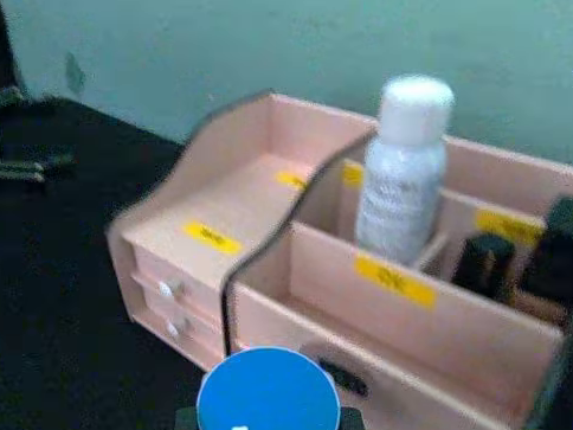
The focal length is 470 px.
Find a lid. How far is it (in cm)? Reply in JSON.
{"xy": [417, 102], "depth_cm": 22.9}
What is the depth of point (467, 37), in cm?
35.4
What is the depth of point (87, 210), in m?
0.54
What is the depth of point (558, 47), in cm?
31.9
